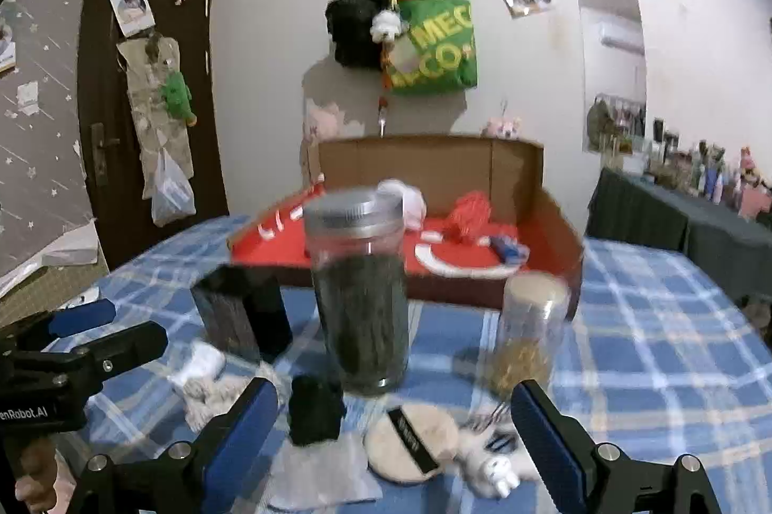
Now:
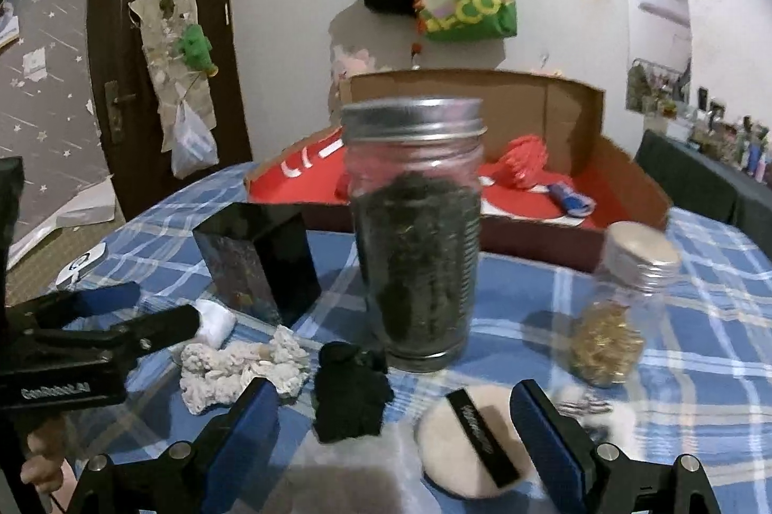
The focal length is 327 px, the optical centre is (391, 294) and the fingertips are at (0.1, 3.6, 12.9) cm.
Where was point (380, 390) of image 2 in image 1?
[336, 408]
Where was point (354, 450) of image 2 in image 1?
[319, 450]
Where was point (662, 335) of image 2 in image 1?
[580, 359]
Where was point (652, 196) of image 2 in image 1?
[572, 244]
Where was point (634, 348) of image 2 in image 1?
[543, 372]
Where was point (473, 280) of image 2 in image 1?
[402, 327]
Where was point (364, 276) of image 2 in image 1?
[324, 327]
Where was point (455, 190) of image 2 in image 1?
[386, 262]
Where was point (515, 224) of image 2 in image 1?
[448, 279]
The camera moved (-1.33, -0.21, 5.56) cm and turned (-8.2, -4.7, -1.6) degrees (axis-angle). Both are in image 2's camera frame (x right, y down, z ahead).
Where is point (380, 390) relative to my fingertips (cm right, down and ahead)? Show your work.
Same point in image 1: (336, 408)
Lens distortion: too large to triangulate
Depth: about 13.0 cm
Right of the camera = (x - centre x) * depth / focal length = (380 - 391) * 13.0 / 327 = -0.4 cm
Down from the camera = (y - centre y) * depth / focal length = (390 - 294) * 13.0 / 327 = 3.8 cm
From the fingertips = (right, down, depth) - fingertips = (-0.4, 3.8, 13.0) - (0.1, 3.6, 12.9) = (-0.5, 0.2, 0.1) cm
Between the fingers? yes
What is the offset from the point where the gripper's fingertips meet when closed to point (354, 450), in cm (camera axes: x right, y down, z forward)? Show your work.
Same point in image 1: (319, 450)
Lens distortion: too large to triangulate
Depth: about 12.2 cm
Right of the camera: about -1.5 cm
Down from the camera: about 6.4 cm
From the fingertips = (right, down, depth) - fingertips = (-1.5, 6.4, 12.2) - (0.1, 3.6, 12.9) = (-1.6, 2.8, -0.7) cm
Between the fingers? no
